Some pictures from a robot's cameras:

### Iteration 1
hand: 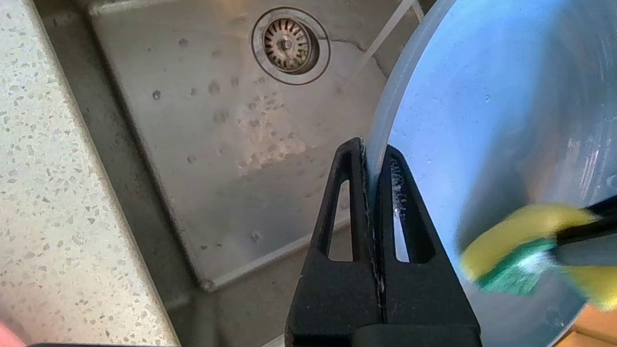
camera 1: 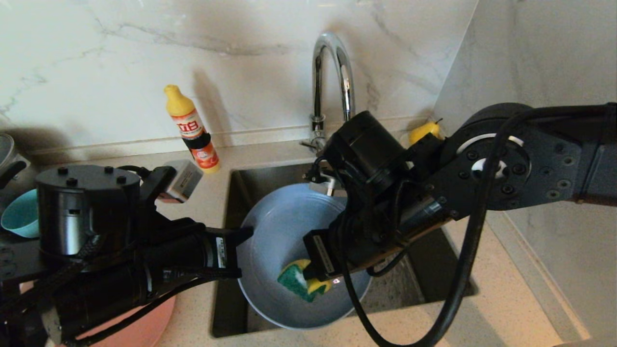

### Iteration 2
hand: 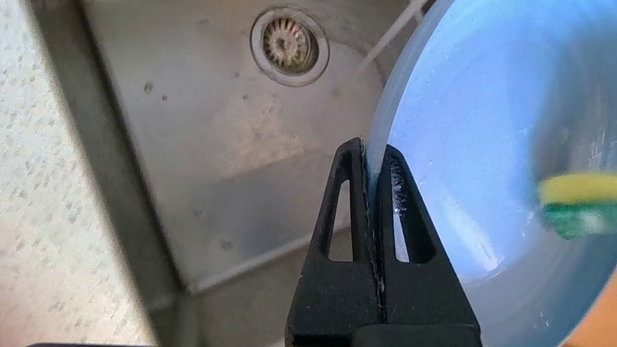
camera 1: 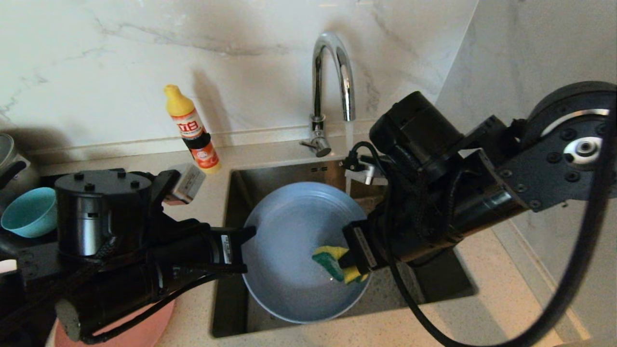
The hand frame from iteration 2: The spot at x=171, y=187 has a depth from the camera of 45.1 cm.
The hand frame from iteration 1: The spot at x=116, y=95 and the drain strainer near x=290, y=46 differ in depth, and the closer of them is the spot at x=116, y=95.
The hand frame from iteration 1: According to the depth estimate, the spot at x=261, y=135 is 50.6 cm from the camera.
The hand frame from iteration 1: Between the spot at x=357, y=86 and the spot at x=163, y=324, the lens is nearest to the spot at x=163, y=324.
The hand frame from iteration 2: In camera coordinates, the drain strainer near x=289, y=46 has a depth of 52.3 cm.
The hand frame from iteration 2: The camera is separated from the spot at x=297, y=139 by 51.4 cm.
